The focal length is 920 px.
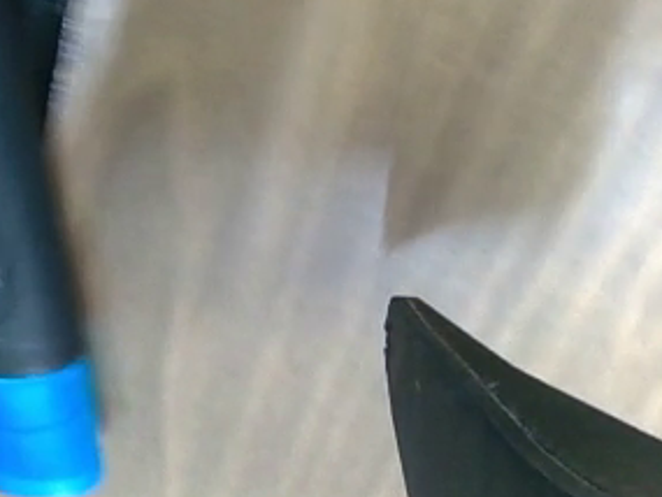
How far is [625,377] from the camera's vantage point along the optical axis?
17.8 cm

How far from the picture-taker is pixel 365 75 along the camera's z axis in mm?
148

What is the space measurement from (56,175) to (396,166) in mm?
61

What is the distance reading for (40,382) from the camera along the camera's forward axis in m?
0.17

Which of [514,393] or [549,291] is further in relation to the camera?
[549,291]

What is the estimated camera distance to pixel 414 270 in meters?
0.17

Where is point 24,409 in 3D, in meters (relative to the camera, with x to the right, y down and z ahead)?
(-0.059, 0.031, 0.171)

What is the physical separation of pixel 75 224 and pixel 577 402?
0.331 ft

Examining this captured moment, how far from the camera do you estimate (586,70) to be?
14.5 centimetres

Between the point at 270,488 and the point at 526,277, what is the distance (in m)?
0.08

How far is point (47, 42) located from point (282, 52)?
0.131 ft

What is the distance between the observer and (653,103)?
0.15 meters

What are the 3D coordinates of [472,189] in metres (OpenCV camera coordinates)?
(0.024, -0.010, 0.158)

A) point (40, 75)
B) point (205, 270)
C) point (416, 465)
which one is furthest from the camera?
point (205, 270)

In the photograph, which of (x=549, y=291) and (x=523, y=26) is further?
(x=549, y=291)

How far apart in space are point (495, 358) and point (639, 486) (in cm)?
4.1

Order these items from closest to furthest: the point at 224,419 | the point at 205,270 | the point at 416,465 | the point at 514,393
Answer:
the point at 514,393, the point at 416,465, the point at 205,270, the point at 224,419

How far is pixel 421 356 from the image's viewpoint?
0.12m

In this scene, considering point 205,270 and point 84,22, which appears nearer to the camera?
point 84,22

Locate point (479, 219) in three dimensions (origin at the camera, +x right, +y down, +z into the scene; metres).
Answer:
(0.025, -0.005, 0.162)

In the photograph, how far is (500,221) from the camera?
0.16 m

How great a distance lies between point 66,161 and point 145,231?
0.064 ft

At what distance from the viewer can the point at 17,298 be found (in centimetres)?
16.0
